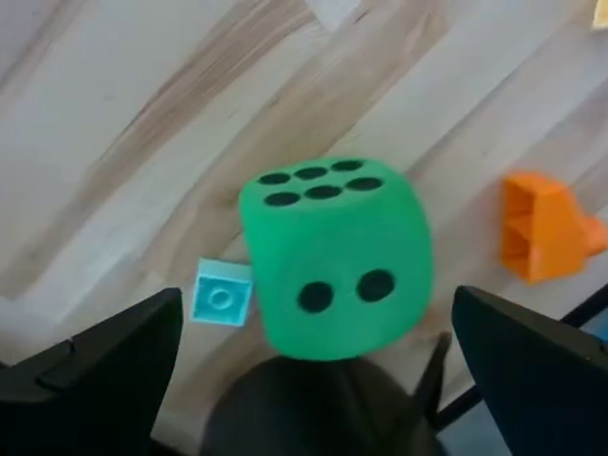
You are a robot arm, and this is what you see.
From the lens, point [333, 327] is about 16 cm away.
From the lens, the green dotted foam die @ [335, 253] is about 15 cm away.
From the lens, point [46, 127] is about 20 cm away.
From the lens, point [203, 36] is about 20 cm away.
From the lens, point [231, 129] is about 22 cm away.
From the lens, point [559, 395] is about 7 cm away.
